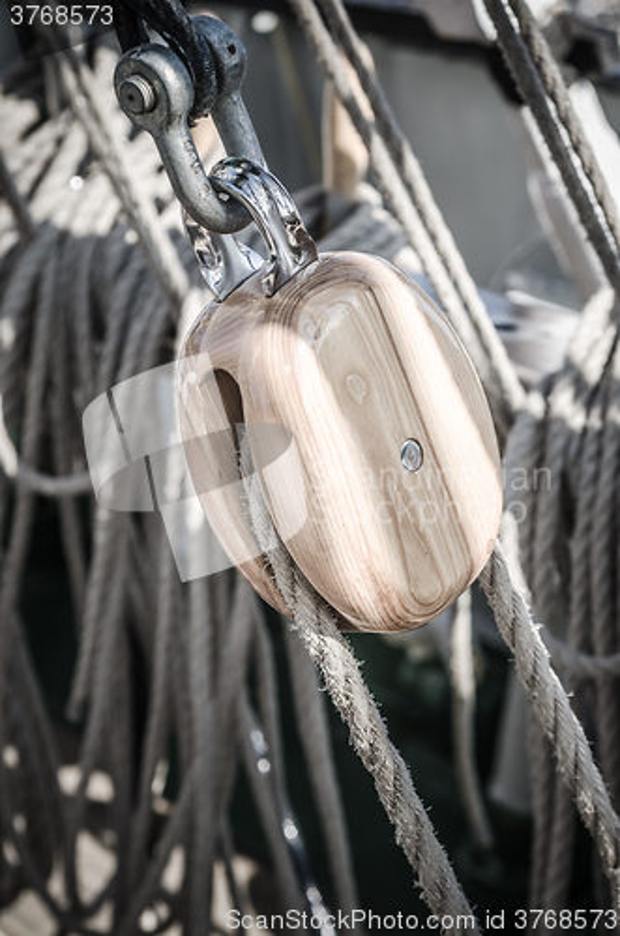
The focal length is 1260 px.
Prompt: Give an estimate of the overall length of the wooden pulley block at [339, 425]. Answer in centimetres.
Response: 21.9 cm

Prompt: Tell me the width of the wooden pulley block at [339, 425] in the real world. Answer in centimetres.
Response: 13.1 cm

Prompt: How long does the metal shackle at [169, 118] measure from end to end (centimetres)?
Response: 8.1 cm

